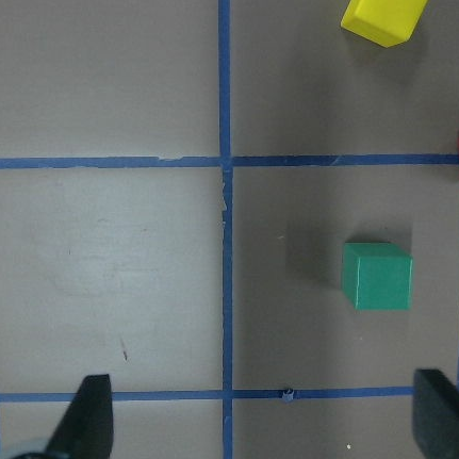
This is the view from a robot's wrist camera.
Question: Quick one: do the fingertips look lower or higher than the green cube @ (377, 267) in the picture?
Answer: The fingertips are lower in the picture.

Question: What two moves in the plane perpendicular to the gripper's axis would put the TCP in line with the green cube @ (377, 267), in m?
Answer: Shift 0.122m to the right and 0.027m down.

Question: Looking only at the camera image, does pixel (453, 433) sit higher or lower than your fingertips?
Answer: In the camera image, pixel (453, 433) appears lower than the fingertips.

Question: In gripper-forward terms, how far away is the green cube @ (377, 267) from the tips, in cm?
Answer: Something like 26.9cm.

